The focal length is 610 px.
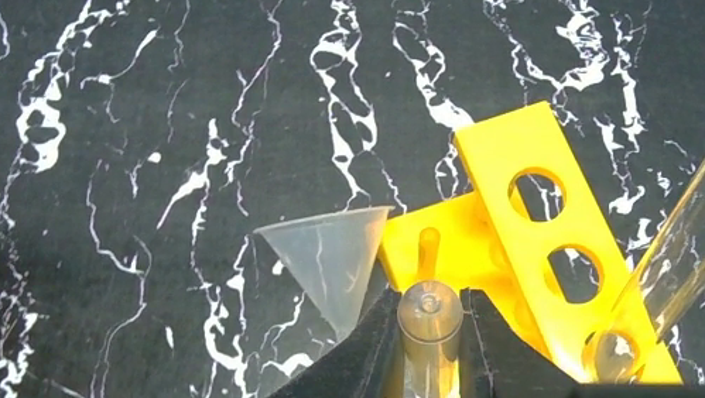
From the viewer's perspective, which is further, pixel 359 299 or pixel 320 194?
pixel 320 194

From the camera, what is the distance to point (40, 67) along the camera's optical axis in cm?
36.5

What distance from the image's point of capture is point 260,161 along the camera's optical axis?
0.333m

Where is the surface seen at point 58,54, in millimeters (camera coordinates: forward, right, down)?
(367, -160, -80)

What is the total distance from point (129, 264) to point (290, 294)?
0.266 feet

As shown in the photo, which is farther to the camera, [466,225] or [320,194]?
[320,194]

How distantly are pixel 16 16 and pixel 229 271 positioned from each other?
0.201m

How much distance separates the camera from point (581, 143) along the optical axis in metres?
0.320

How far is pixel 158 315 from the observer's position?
30.8 cm

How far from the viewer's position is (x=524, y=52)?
343 millimetres

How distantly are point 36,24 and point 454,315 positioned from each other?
0.343 m

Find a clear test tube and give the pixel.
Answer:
[430, 302]

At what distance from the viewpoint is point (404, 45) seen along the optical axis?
13.84 inches

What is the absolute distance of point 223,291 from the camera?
0.309m

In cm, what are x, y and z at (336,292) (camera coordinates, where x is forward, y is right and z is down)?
(28.6, -0.6, 4.4)

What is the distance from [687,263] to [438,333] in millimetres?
74

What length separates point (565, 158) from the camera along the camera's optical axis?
22.1cm
